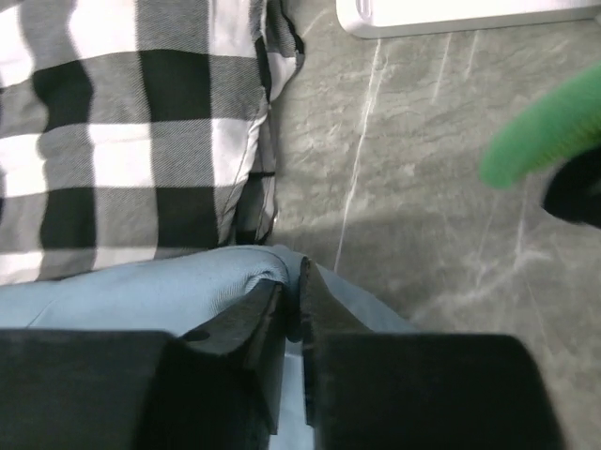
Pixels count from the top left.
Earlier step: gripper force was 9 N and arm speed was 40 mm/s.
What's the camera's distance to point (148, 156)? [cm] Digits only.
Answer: 22.3
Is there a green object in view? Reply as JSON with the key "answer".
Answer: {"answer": "yes"}
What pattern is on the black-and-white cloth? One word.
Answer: Checked
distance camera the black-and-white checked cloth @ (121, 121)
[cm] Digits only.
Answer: 22.0
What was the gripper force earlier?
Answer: 9 N
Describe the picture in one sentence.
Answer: A dark gripper is at a light blue cloth beside a black-and-white checked cloth on a grey marbled surface, with a green object and the edge of a white object also in view.
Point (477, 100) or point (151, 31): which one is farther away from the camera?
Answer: point (477, 100)
